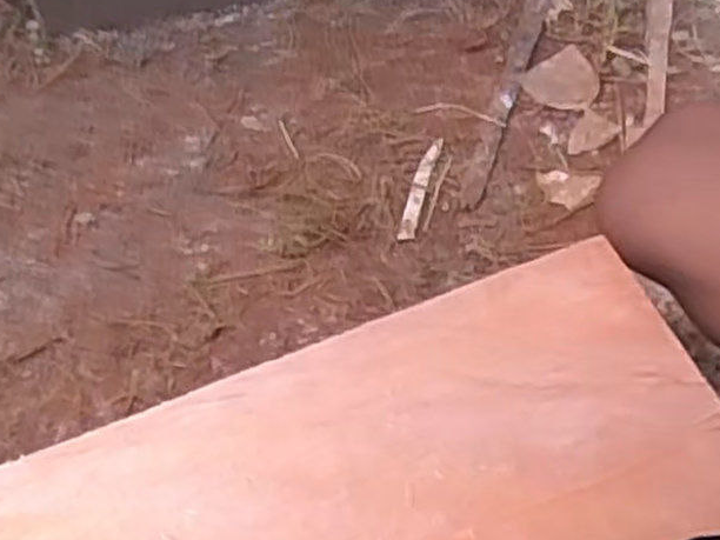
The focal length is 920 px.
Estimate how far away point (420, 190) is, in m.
0.81
